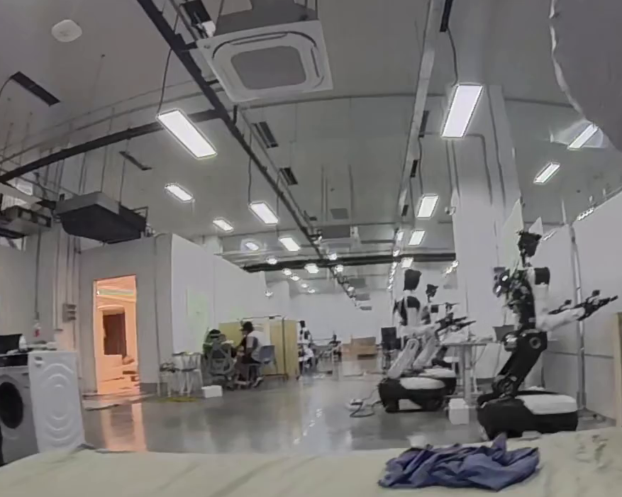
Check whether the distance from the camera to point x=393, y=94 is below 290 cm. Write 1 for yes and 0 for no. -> 0
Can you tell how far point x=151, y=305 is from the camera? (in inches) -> 289.8 in
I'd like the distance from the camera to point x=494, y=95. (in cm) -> 674.3 cm
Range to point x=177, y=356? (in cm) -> 685.6 cm
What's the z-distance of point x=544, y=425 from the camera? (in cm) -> 211.6 cm
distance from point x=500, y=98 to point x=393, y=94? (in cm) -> 193.2 cm
